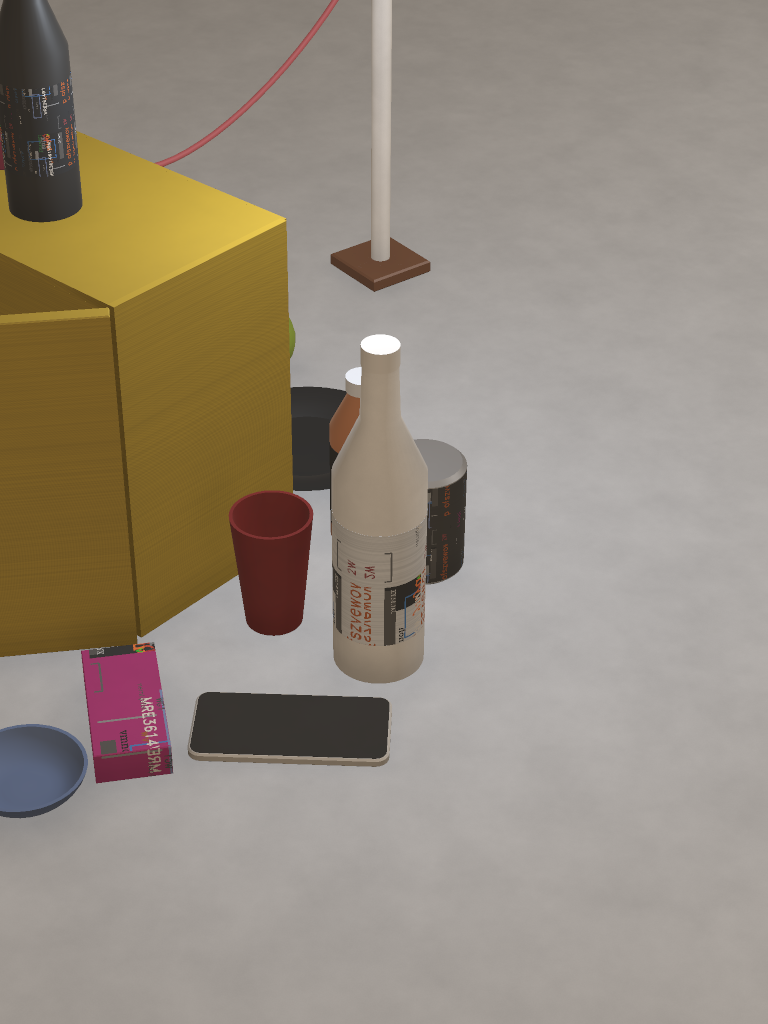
**Compute the depth of the box @ [126, 713] in camera coordinates.**
1.55 meters

**Depth of the spot at pixel [317, 512] from the viewer?**
1.82 meters

**Depth to the phone @ [291, 729], please.**
1.56 meters

**Where along the depth axis is the bottle @ [379, 530], counting from the camera?**
1.53 meters

**How far are the phone @ [291, 729] and the bottle @ [379, 530] from each other?**
0.18 meters

**Which one's nearer, the spot at pixel [235, 206] or the spot at pixel [303, 382]?**
the spot at pixel [235, 206]

**Estimate depth: the bowl @ [38, 769].**
1.53 meters

**Compute the depth difference, the spot at pixel [725, 493] minus the spot at pixel [123, 917].**
0.44 meters

